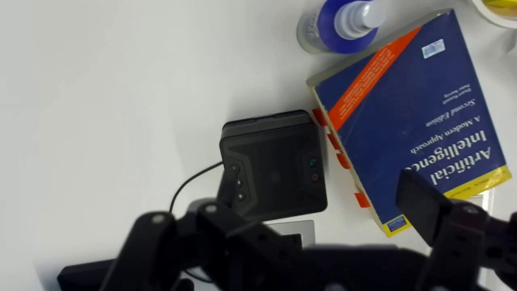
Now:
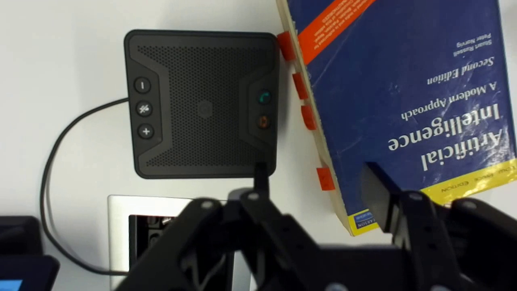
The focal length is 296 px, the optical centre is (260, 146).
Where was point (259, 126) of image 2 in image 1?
[313, 180]
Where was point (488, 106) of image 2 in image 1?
[476, 133]
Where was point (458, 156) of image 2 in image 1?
[459, 170]
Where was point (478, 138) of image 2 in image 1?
[472, 155]
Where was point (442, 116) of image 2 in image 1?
[442, 146]
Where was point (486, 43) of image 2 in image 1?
[466, 91]
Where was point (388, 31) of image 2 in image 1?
[391, 97]
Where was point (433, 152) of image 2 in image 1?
[439, 171]
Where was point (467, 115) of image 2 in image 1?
[461, 142]
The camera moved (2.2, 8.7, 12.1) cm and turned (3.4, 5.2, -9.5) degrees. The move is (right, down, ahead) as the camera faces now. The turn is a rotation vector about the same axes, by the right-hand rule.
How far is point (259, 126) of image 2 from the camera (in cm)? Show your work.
Same point in image 1: (313, 180)
Lens distortion: small
With the camera's turn undone = (313, 180) rotated by (-3.4, -5.2, 9.5) degrees = (278, 203)
Shift in y = 203 − 126 = 77 px
Pixels from centre = 203 − 146 = 57 px
Depth = (focal length × move down − pixels from centre × move ahead) / shift = (296 × 8.7 − 57 × 12.1) / 77 = (2575.2 − 689.7) / 77 = 1885.5 / 77 = 24.5 cm
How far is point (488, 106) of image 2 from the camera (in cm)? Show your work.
Same point in image 1: (476, 133)
Lens distortion: small
With the camera's turn undone = (476, 133) rotated by (-3.4, -5.2, 9.5) degrees = (436, 182)
Shift in y = 182 − 106 = 76 px
Pixels from centre = 182 − 146 = 36 px
Depth = (focal length × move down − pixels from centre × move ahead) / shift = (296 × 8.7 − 36 × 12.1) / 76 = (2575.2 − 435.6) / 76 = 2139.6 / 76 = 28.2 cm
